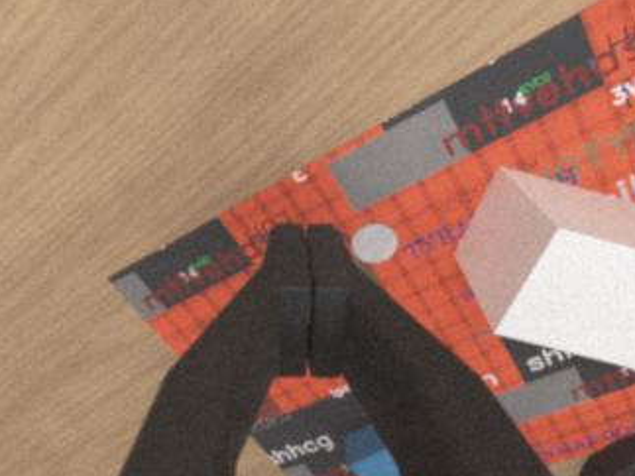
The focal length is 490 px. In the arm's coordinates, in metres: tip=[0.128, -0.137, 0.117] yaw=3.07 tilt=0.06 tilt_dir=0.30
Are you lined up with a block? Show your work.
Block: at (600, 276)
Spot straight below the gripper: (303, 140)
Error right in the image ≈ 0.113 m
Error up in the image ≈ -0.029 m
Image right, in the arm's axes = (cos(yaw), sin(yaw)) = (cos(3.07), sin(3.07)) = (-0.997, 0.072)
Image up, in the arm's axes = (-sin(yaw), cos(yaw)) = (-0.072, -0.997)
Move = error right × image right + error up × image up = 0.113 × (-0.997, 0.072) + (-0.029) × (-0.072, -0.997) = (-0.111, 0.037) m
Target = tip + move = (0.128, -0.137) + (-0.111, 0.037) = (0.017, -0.100) m
Length of the move = √((-0.111)² + 0.037²) = 0.117 m
Lined up (within 0.02 m)? 0.117 ≥ 0.02, so no
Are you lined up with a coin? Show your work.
Coin: at (374, 242)
Spot straight below the gripper: (303, 140)
Error right in the image ≈ 0.039 m
Error up in the image ≈ -0.052 m
Image right, in the arm's axes = (cos(yaw), sin(yaw)) = (cos(3.07), sin(3.07)) = (-0.997, 0.072)
Image up, in the arm's axes = (-sin(yaw), cos(yaw)) = (-0.072, -0.997)
Move = error right × image right + error up × image up = 0.039 × (-0.997, 0.072) + (-0.052) × (-0.072, -0.997) = (-0.035, 0.055) m
Target = tip + move = (0.128, -0.137) + (-0.035, 0.055) = (0.093, -0.082) m
Length of the move = √((-0.035)² + 0.055²) = 0.065 m
Lined up (within 0.02 m)? 0.065 ≥ 0.02, so no
